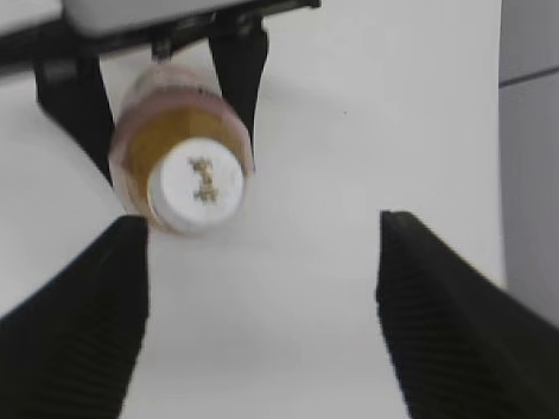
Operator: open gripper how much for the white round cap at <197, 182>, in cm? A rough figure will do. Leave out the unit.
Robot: 3
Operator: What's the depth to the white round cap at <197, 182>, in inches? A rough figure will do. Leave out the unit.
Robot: 8
